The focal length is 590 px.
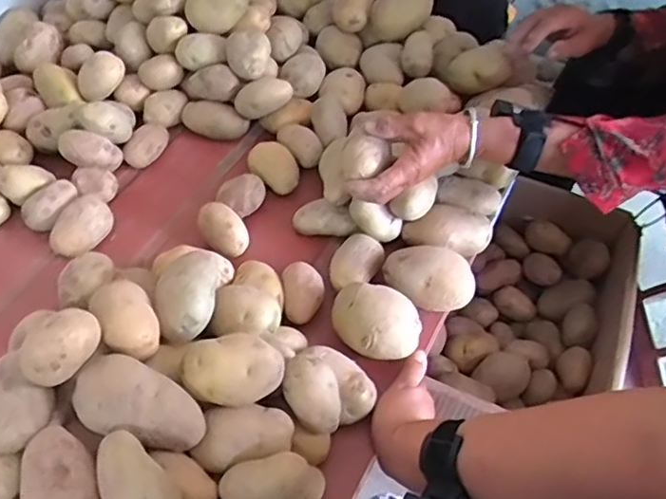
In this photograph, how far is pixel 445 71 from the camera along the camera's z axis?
0.82m

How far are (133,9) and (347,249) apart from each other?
471 millimetres

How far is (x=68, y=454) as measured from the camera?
0.45m

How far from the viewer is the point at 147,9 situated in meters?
0.80

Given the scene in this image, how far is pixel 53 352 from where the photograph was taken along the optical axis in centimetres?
44.8

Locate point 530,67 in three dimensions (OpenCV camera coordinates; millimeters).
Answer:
(246, -227, 742)

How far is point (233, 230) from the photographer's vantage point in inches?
26.34

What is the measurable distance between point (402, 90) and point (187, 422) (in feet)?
1.71

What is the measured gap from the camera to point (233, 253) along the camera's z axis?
26.72 inches

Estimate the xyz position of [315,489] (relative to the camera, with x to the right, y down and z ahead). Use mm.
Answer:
(-15, 207, 510)

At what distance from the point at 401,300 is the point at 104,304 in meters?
0.28

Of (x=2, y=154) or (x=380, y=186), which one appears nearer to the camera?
(x=380, y=186)

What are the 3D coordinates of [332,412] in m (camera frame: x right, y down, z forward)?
(-0.001, 0.143, 0.521)

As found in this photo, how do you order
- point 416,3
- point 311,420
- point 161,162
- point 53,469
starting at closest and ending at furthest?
point 53,469 → point 311,420 → point 161,162 → point 416,3

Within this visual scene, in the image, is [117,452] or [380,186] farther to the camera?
[380,186]

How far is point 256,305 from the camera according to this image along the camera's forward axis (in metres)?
0.56

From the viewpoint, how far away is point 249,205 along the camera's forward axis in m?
0.71

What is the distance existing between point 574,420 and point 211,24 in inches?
25.54

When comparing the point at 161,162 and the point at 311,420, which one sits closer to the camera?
the point at 311,420

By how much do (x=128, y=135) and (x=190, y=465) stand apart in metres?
0.44

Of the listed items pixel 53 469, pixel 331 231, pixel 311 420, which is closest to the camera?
pixel 53 469

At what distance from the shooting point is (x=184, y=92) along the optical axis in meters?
0.82

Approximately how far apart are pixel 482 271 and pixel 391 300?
445 millimetres
